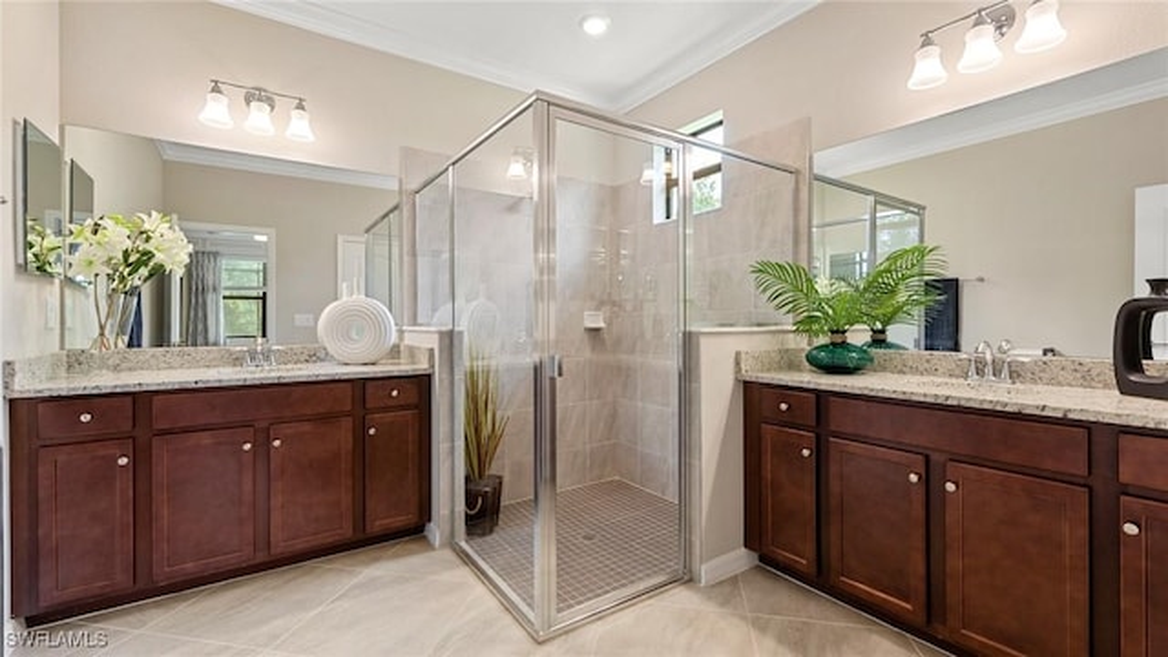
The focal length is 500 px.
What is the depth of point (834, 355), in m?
2.207
